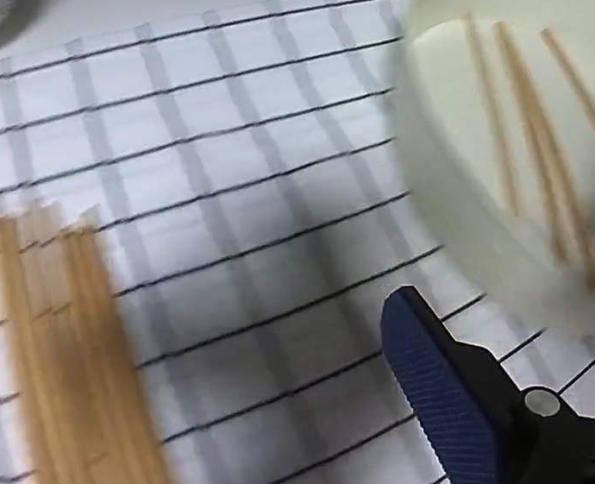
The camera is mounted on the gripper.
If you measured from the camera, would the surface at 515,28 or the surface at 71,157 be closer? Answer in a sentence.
I'd say the surface at 71,157.
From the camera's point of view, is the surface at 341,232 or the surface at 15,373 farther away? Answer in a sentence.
The surface at 341,232 sits farther back.
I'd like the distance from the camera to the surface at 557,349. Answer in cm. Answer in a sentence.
Its depth is about 29.7 centimetres.
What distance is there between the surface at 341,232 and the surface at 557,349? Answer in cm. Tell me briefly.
Estimated: 15.7 centimetres.
